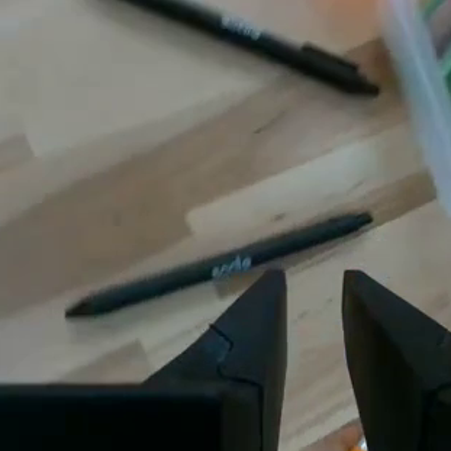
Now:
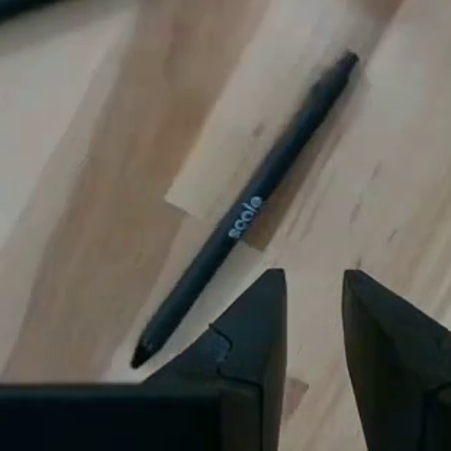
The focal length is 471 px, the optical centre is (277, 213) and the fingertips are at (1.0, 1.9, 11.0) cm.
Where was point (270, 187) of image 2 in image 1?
[263, 258]
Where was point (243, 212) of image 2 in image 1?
[232, 262]
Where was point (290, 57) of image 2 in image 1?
[331, 188]
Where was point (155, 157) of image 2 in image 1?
[203, 182]
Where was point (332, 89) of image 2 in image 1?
[345, 227]
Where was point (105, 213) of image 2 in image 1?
[137, 192]
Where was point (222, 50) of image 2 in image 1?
[297, 149]
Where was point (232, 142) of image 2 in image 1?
[259, 211]
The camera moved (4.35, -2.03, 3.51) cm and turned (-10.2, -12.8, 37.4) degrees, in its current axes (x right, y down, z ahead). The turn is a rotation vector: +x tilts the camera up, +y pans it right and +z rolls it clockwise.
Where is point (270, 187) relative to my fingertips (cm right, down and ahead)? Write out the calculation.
Same point in image 1: (263, 258)
Lens distortion: small
Without the rotation = (263, 258) rotated by (10.2, 12.8, -37.4) degrees = (366, 145)
Parallax in x = 366 - 270 = 96 px
Pixels from centre = 366 - 277 = 89 px
Depth = (focal length * move right - pixels from centre * move ahead) / parallax = (471 * 4.35 - 89 * 3.51) / 96 = (2048.85 - 312.39) / 96 = 1736.46 / 96 = 18.1 cm
Right of the camera = (x - centre x) * depth / focal length = (270 - 277) * 18.1 / 471 = -0.3 cm
Down from the camera = (y - centre y) * depth / focal length = (187 - 213) * 18.1 / 471 = -1.0 cm
Offset = (right, down, depth) - fingertips = (-0.3, -1.0, 18.1) - (1.0, 1.9, 11.0) = (-1.3, -2.9, 7.1) cm
Would the fingertips close on that exact spot? no
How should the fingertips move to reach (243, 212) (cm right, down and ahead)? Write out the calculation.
Same point in image 1: (232, 262)
Lens distortion: small
Without the rotation = (232, 262) rotated by (10.2, 12.8, -37.4) degrees = (343, 167)
Parallax in x = 343 - 243 = 100 px
Pixels from centre = 343 - 277 = 66 px
Depth = (focal length * move right - pixels from centre * move ahead) / parallax = (471 * 4.35 - 66 * 3.51) / 100 = (2048.85 - 231.66) / 100 = 1817.19 / 100 = 18.2 cm
Right of the camera = (x - centre x) * depth / focal length = (243 - 277) * 18.2 / 471 = -1.3 cm
Down from the camera = (y - centre y) * depth / focal length = (212 - 213) * 18.2 / 471 = 0.0 cm
Offset = (right, down, depth) - fingertips = (-1.3, 0.0, 18.2) - (1.0, 1.9, 11.0) = (-2.3, -1.9, 7.2) cm
Would the fingertips close on that exact spot? no
